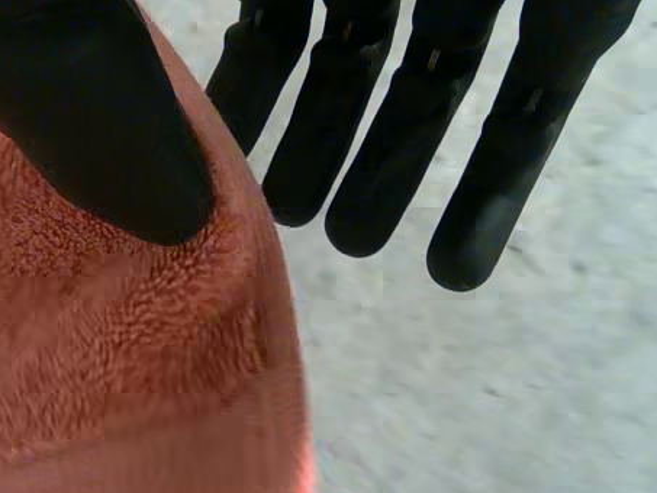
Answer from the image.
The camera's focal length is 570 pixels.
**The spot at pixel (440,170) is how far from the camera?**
approx. 63 cm

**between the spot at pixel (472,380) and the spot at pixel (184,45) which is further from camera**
the spot at pixel (184,45)

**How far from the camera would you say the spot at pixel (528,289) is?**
approx. 59 cm

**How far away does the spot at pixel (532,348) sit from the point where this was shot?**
approx. 58 cm

